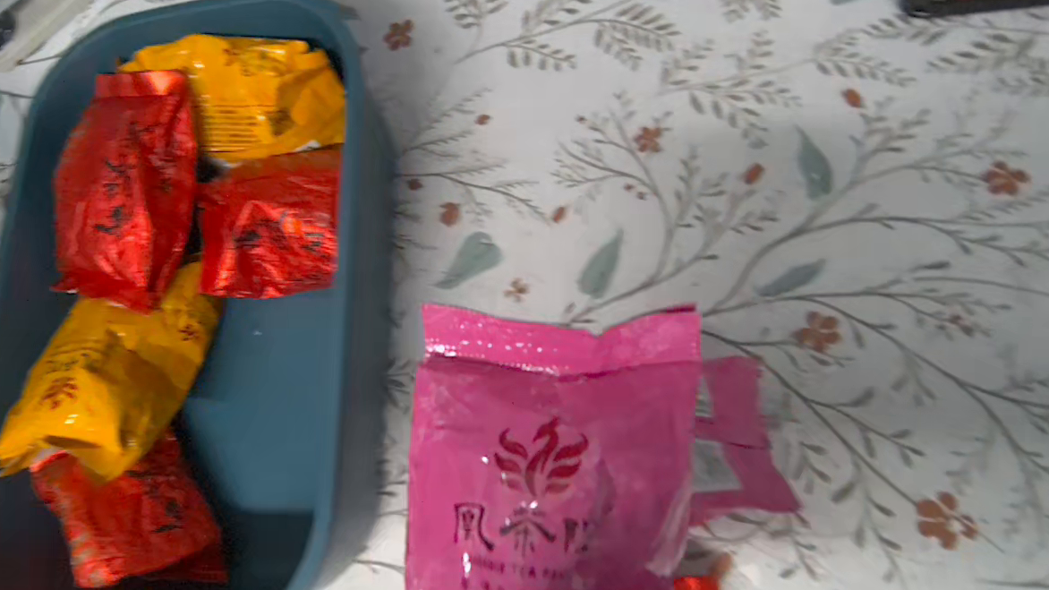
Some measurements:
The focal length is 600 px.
How long is the shiny red foil tea bag seen at (130, 158) at its longest point? 3.9 inches
What distance is the shiny red foil tea bag seen at (130, 158) from the camera at? 10.1 inches
which of the small pink tea bag seen at (738, 482) and the yellow tea bag seen at (112, 374) does the camera see from farther away The yellow tea bag
